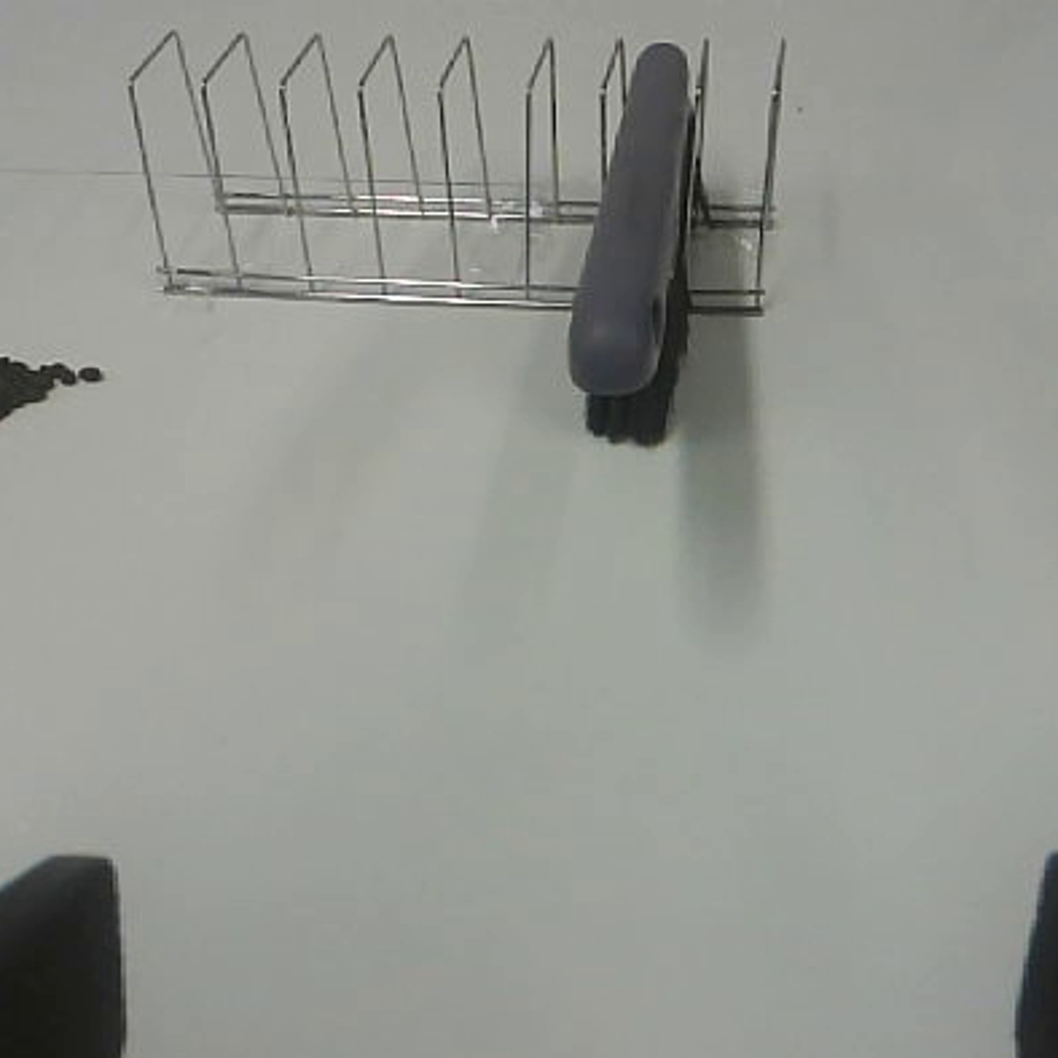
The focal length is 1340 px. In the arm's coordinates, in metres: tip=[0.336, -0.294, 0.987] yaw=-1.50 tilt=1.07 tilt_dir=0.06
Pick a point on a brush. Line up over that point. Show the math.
Brush: pixel (629, 243)
Going straight down, the gripper lands: below the picture
Offset right in the picture ~ 0.029 m
Offset up in the picture ~ 0.338 m
Picture right, in the arm's axes = (cos(yaw), sin(yaw)) = (cos(-1.50), sin(-1.50)) = (0.071, -0.997)
Picture up, in the arm's axes = (-sin(yaw), cos(yaw)) = (0.997, 0.071)
Move = offset right * picture right + offset up * picture up = 0.029 * (0.071, -0.997) + 0.338 * (0.997, 0.071) = (0.339, -0.005) m
Goal = tip + move = (0.336, -0.294) + (0.339, -0.005) = (0.675, -0.299) m
Distance to move = sqrt(0.339**2 + (-0.005)**2) = 0.339 m
Lined up before the move (within 0.02 m)? 0.339 >= 0.02, so no
